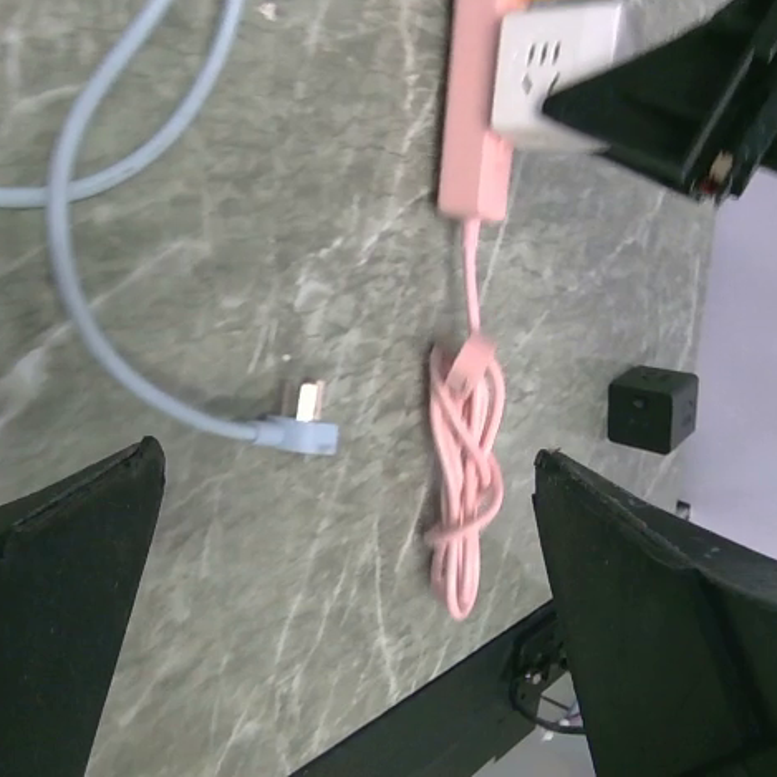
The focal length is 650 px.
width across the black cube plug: 77 mm
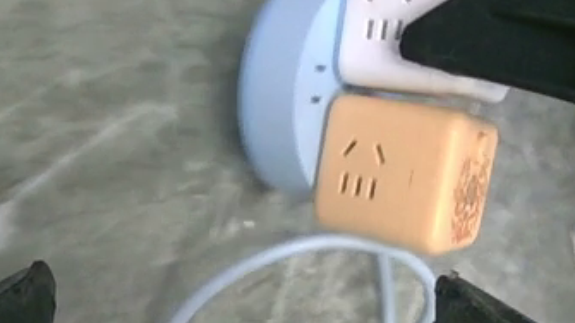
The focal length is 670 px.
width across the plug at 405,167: 68 mm
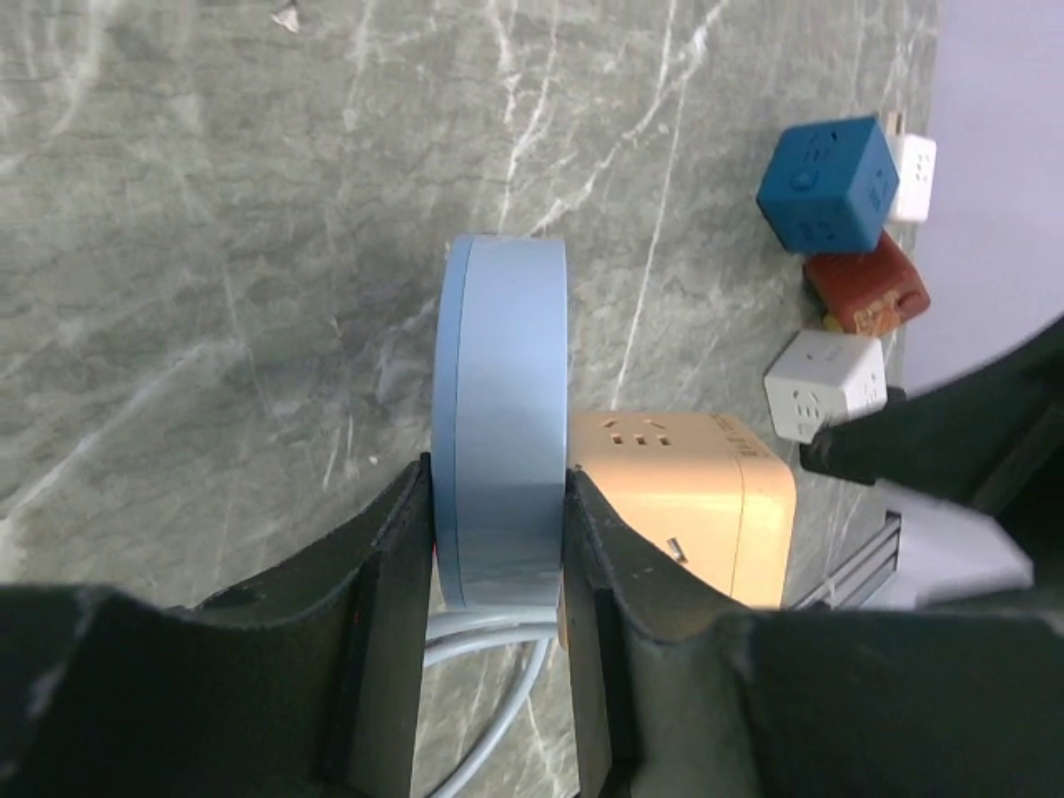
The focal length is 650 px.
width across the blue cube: 84 mm
